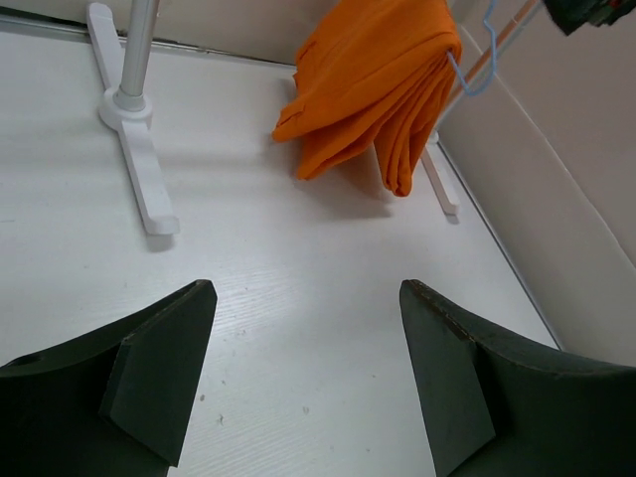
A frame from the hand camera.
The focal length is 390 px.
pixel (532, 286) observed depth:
723mm
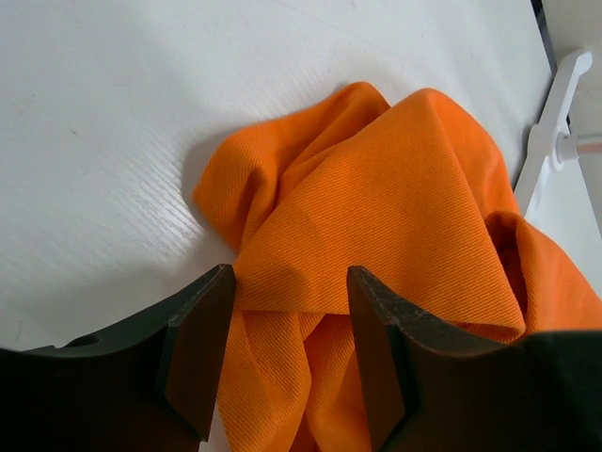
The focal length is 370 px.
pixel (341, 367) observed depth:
177mm
